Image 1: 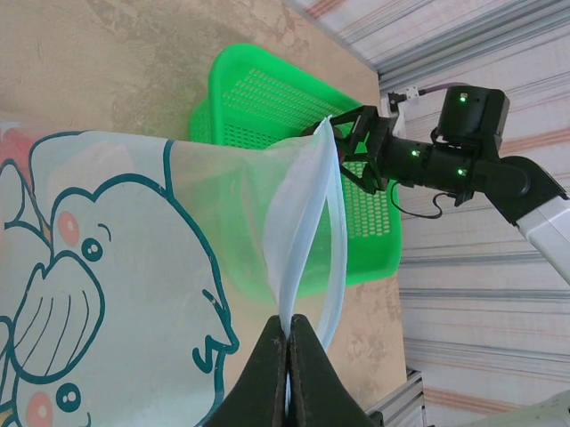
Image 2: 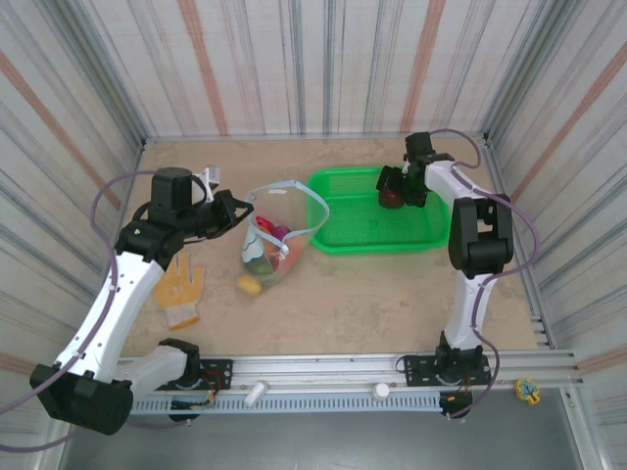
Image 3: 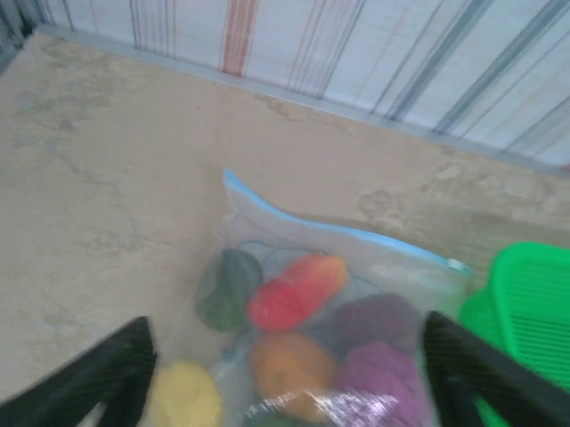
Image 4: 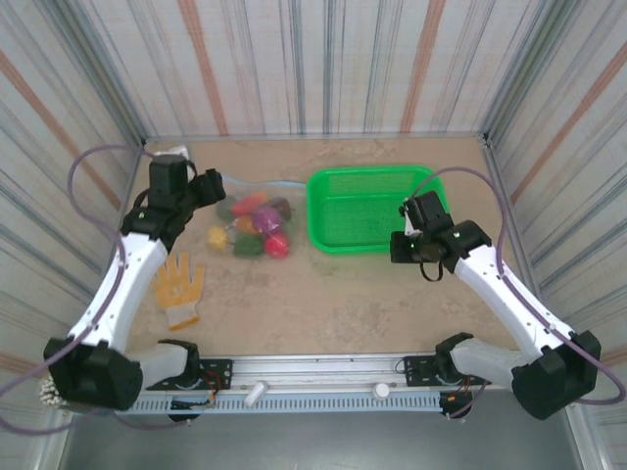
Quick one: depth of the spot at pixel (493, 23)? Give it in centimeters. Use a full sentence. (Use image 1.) Relative to the camera, the spot at pixel (493, 23) sits at a depth of 71.5cm.
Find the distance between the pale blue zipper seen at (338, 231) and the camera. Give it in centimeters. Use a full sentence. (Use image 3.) The pale blue zipper seen at (338, 231) lies at roughly 41.5cm from the camera.
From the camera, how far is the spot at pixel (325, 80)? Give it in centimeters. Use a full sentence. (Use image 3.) From where the picture was taken, the spot at pixel (325, 80) is about 51.4cm away.
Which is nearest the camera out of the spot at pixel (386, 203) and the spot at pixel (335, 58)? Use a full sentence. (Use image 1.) Weighing the spot at pixel (386, 203) against the spot at pixel (335, 58) for camera distance, the nearer is the spot at pixel (386, 203).
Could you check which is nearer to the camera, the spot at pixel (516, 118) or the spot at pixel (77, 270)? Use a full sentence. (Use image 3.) From the camera's viewpoint, the closer of the spot at pixel (516, 118) and the spot at pixel (77, 270) is the spot at pixel (77, 270).
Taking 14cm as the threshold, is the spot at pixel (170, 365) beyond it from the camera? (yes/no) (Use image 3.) Yes
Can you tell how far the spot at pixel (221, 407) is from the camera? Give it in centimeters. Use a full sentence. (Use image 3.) Seen from the camera, the spot at pixel (221, 407) lies at a depth of 28.8cm.
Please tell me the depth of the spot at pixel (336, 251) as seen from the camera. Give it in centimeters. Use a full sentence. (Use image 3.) From where the picture was taken, the spot at pixel (336, 251) is about 40.1cm away.
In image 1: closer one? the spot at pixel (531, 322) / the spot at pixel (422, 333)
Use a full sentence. Of the spot at pixel (422, 333) and the spot at pixel (531, 322), the one nearer the lens is the spot at pixel (531, 322).
